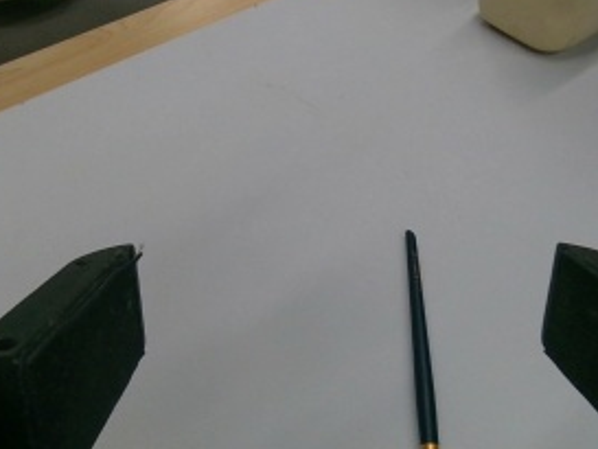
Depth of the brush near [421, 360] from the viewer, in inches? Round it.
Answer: 8 in.
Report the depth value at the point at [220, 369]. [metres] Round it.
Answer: 0.22 m.
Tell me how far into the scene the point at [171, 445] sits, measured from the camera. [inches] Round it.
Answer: 8 in.
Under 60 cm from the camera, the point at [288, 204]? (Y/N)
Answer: Y.
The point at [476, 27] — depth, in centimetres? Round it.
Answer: 38 cm.
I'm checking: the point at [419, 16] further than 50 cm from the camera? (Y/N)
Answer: N.
